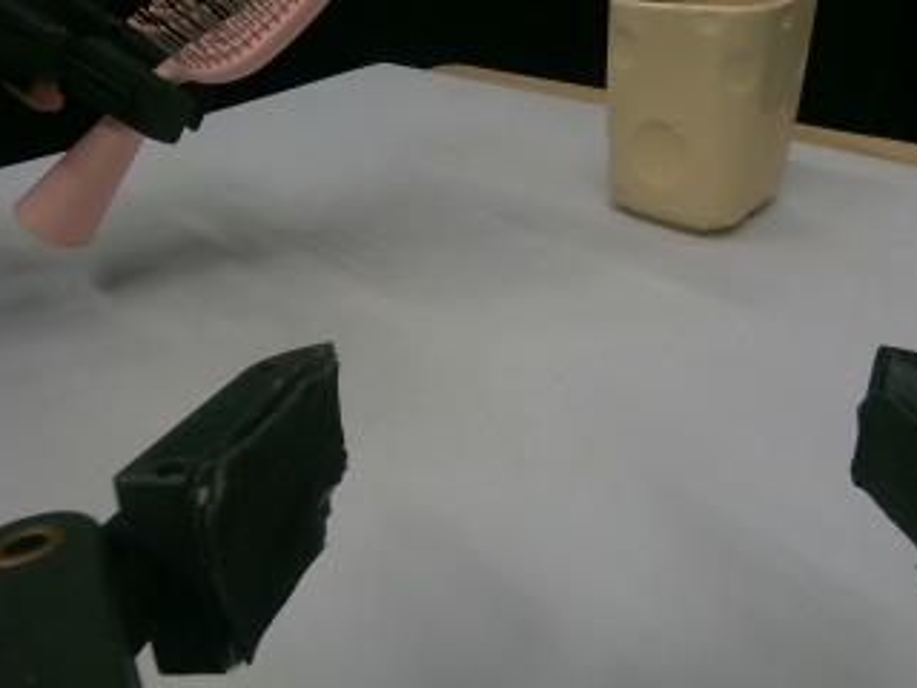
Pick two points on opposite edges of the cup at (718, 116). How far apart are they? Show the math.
True size ~ 9.4 cm
Edges: (608, 116), (795, 116)
Size in pixels = 795 - 608 = 187 px
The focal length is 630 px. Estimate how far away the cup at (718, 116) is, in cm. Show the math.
Distance from the camera = focal length * true size / size in pixels = 630 * 9.4 / 187 = 31.7 cm
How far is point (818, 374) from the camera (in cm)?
23.9
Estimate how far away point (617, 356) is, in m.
0.254
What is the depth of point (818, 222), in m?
0.337
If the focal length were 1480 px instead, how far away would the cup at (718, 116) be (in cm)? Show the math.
Distance from the camera = focal length * true size / size in pixels = 1480 * 9.4 / 187 = 74.4 cm
